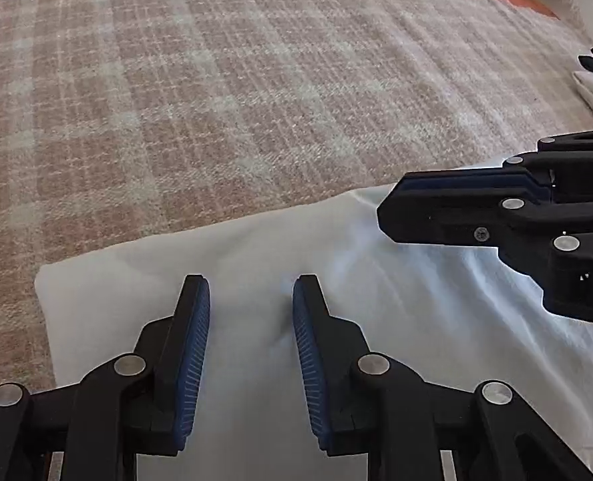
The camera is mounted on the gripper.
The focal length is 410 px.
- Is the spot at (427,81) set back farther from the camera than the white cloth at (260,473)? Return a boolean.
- true
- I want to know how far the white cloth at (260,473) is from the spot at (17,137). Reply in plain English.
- Straight line: 16.0 cm.
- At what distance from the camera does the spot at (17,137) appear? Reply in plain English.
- The camera is 14.3 cm from the spot at (17,137).
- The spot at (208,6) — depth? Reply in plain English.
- I'd say 22.4 cm.
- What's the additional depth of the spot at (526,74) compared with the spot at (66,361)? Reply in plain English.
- The gap is 21.3 cm.
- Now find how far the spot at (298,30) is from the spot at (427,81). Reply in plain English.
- roughly 9.1 cm
